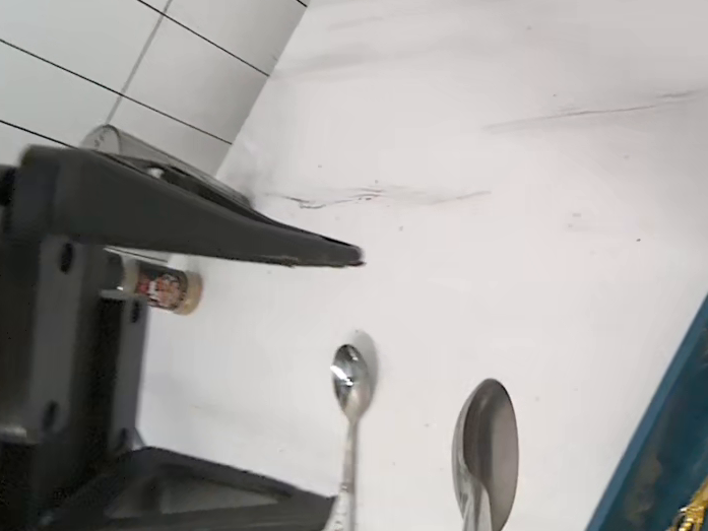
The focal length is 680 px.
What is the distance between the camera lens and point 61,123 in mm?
666

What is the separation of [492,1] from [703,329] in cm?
31.5

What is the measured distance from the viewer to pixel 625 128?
1.358 ft

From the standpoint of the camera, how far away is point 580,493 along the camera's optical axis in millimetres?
390

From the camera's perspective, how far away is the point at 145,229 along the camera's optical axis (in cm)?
18.2

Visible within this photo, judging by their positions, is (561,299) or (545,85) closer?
(561,299)

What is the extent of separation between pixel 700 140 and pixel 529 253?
128 millimetres

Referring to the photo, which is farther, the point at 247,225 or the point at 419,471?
the point at 419,471

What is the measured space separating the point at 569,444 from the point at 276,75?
0.443 meters

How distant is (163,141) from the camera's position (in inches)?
28.60

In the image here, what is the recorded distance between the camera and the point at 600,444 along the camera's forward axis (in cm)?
38.7

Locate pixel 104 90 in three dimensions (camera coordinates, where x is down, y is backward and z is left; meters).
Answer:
(-0.154, -0.671, 0.224)

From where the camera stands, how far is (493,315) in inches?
17.91

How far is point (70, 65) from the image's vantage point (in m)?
0.647

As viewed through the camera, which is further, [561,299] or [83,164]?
[561,299]

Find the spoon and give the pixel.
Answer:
(490, 449)

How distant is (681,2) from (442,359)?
0.275m

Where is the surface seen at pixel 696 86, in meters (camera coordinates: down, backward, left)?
(-0.103, -0.387, -0.213)
